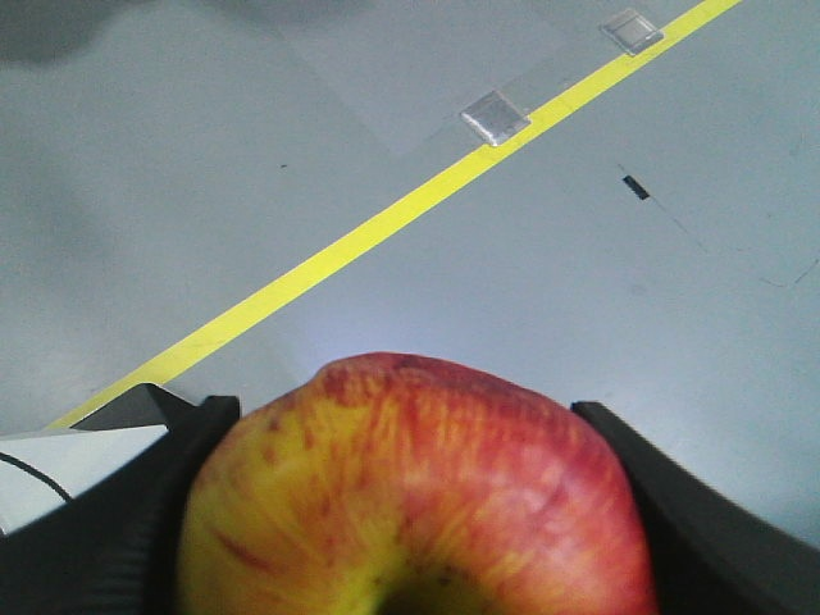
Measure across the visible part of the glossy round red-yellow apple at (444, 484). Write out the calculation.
Real size ≈ 6.3 cm
Edge pixels: (194, 484), (628, 484)
Apparent size = 628 - 194 = 434 px
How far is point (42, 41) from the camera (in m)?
1.418
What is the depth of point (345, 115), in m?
1.378
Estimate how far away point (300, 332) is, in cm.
116.5
